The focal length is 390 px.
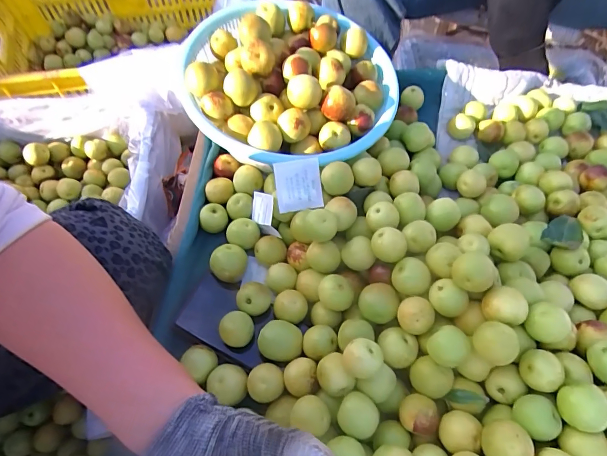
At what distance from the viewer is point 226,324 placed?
1.258 ft

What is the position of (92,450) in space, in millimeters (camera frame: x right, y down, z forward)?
(-284, 298, 520)

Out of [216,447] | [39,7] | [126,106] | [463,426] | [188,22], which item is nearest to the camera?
[216,447]

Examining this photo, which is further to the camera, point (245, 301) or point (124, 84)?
point (124, 84)

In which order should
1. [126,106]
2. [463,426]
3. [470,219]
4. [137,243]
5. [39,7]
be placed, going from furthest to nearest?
[39,7]
[126,106]
[470,219]
[137,243]
[463,426]

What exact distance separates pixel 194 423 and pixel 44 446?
15.93 inches

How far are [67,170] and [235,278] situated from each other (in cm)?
53.2

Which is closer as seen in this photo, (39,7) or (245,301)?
(245,301)

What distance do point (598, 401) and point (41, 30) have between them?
1.186 meters

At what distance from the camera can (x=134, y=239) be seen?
368mm

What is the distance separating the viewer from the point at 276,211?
438 mm

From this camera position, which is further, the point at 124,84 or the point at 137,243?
the point at 124,84

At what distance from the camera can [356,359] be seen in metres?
0.339

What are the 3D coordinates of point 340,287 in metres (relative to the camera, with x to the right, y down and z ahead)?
(0.037, 0.060, 0.391)

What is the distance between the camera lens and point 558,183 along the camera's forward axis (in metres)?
0.478

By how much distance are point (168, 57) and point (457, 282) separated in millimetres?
611

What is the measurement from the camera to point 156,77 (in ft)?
2.287

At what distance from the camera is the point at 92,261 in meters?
0.310

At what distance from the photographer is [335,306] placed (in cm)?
40.1

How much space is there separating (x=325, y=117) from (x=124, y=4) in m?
0.744

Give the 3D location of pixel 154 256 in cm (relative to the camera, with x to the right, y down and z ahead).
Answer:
(-14.7, 2.8, 38.2)

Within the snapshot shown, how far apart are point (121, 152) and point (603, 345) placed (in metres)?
0.804

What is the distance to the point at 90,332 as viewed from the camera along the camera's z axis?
0.914ft
